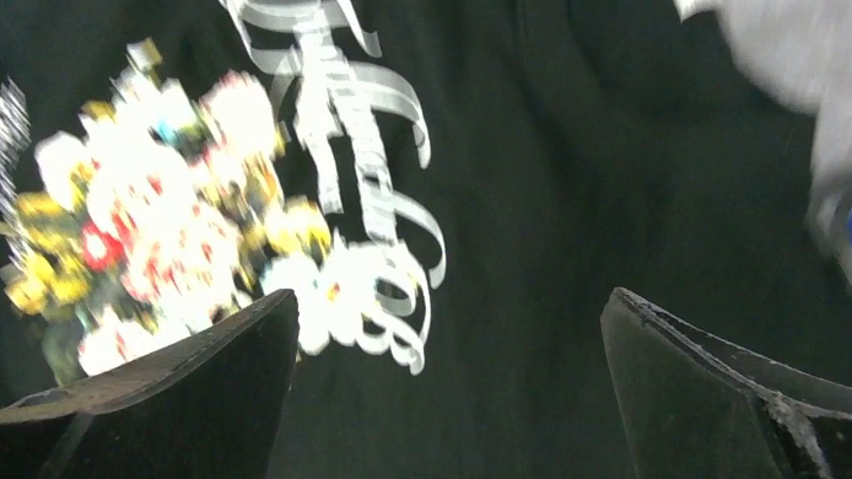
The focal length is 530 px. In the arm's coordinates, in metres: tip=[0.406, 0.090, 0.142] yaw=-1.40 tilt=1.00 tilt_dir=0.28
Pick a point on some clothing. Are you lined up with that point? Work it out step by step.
Clothing: at (553, 187)
Going straight down, the gripper lands at: (495, 296)
Gap right in the image: about 0.030 m
Gap up in the image: about 0.054 m
Image right, in the arm's axes = (cos(yaw), sin(yaw)) = (cos(-1.40), sin(-1.40)) = (0.170, -0.985)
Image up, in the arm's axes = (-sin(yaw), cos(yaw)) = (0.985, 0.170)
Move = gap right * image right + gap up * image up = 0.030 * (0.170, -0.985) + 0.054 * (0.985, 0.170) = (0.058, -0.020) m
New position = tip + move = (0.406, 0.090) + (0.058, -0.020) = (0.464, 0.070) m
Length of the move = sqrt(0.058^2 + (-0.020)^2) = 0.061 m
Lined up (within 0.02 m)? 0.061 >= 0.02, so no
